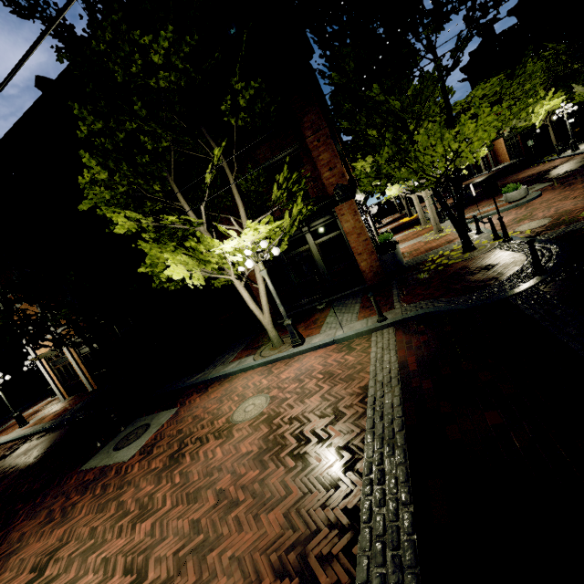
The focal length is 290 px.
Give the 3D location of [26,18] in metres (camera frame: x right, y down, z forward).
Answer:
(-5.89, -6.07, 6.48)

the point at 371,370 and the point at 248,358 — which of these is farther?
the point at 248,358

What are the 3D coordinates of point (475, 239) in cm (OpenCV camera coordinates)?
(729, -208, 1157)

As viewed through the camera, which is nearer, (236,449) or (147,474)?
(236,449)

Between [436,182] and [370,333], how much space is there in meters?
5.90

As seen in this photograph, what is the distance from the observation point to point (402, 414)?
457cm

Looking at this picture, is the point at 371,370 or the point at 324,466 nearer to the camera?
the point at 324,466

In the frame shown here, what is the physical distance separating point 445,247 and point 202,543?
41.6ft

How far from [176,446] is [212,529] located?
3.18m

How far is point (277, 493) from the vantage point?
4.23m

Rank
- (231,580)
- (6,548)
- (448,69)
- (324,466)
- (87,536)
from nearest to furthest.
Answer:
(231,580) < (324,466) < (87,536) < (6,548) < (448,69)

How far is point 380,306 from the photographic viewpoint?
9.31 meters

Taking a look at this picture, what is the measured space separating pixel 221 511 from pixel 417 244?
600 inches

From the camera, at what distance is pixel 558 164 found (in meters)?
20.7

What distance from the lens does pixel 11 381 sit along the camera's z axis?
102ft

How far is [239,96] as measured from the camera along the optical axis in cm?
759

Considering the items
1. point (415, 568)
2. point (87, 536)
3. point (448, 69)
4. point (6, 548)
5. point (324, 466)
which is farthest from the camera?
point (448, 69)

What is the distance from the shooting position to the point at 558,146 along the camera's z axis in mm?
23750

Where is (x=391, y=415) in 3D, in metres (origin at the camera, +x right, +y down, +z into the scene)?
(1.58, 1.98, 4.67)

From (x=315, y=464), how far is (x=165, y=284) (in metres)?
7.33

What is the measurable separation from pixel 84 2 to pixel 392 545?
11.9 m

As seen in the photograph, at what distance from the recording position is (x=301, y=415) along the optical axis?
19.0ft

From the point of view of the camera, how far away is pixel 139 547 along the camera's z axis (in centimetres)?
443
